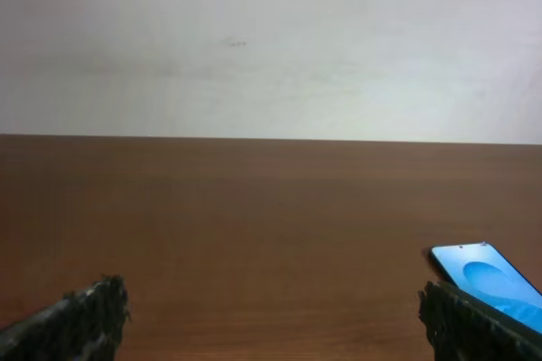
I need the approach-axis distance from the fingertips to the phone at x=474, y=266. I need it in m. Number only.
0.193

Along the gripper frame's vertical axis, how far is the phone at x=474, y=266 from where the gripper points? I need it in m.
0.156 down

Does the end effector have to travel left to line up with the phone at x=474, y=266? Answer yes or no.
no

